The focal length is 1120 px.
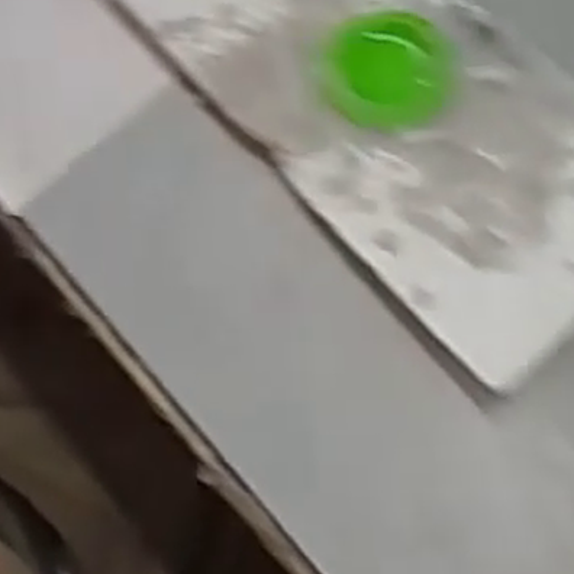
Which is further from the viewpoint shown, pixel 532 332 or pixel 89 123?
pixel 89 123

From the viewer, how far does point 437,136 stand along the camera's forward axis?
1.109ft

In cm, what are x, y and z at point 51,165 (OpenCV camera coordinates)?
(-7.8, -4.0, 36.5)

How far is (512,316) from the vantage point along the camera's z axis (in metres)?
0.32

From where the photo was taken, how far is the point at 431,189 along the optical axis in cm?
33.6

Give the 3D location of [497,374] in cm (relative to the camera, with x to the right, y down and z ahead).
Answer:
(5.8, 2.4, 31.9)

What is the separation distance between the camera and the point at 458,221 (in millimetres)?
332

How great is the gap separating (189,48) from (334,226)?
7.6 cm

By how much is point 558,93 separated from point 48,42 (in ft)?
0.56

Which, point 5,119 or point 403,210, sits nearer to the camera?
point 403,210

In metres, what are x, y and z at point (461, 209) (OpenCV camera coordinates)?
(0.052, -0.023, 0.334)

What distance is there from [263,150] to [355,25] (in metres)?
0.05

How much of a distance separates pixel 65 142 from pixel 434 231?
0.12 meters

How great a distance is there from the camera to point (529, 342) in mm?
318

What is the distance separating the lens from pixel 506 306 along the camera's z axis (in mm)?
323

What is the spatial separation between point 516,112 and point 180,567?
1.011ft

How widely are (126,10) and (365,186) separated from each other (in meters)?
0.10

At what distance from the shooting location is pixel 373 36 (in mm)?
340

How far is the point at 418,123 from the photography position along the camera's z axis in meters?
0.34

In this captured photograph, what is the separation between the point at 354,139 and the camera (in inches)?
13.40
